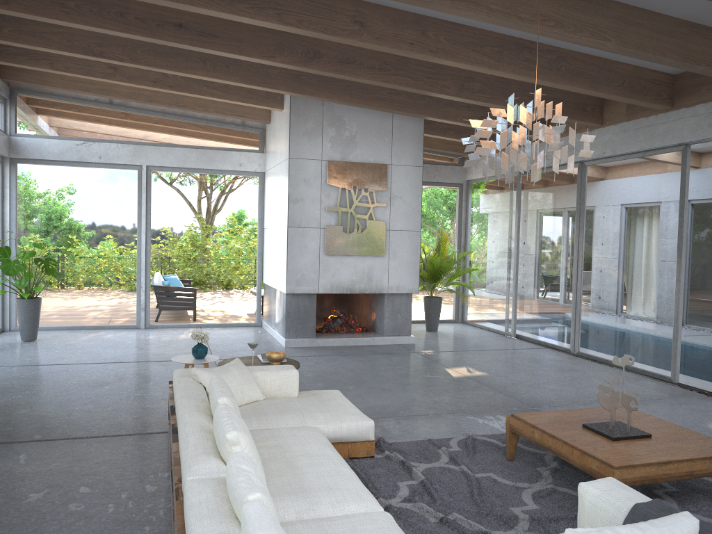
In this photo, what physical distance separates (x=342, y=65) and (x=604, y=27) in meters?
2.87

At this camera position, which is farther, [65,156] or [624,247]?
[65,156]

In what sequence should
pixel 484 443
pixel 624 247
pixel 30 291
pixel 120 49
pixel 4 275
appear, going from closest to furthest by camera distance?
pixel 484 443 → pixel 120 49 → pixel 624 247 → pixel 30 291 → pixel 4 275

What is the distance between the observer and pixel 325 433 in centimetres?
427

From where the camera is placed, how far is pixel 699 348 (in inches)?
393

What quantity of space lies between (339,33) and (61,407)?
4240mm

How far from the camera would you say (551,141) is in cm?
357

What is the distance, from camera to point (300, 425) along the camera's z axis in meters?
4.26

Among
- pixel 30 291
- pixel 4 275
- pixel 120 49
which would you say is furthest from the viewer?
pixel 4 275

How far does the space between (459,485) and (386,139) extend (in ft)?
20.0

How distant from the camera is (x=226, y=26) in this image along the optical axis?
6.58m

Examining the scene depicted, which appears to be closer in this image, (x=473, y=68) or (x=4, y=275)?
(x=473, y=68)

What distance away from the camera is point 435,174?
11610mm

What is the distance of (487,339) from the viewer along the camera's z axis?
9958 millimetres

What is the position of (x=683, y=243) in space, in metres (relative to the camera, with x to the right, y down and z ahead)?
(3.74, -0.27, 7.03)

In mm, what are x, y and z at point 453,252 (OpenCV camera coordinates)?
(1769, -258, 11163)

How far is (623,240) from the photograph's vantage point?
26.0ft

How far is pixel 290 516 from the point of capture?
2855 mm

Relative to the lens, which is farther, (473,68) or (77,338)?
(77,338)

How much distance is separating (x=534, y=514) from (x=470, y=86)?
5378mm

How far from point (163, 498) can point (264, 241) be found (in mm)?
7188

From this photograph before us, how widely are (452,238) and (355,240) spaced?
343 centimetres

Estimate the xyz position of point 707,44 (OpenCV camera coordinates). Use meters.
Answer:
(3.19, -2.02, 5.59)
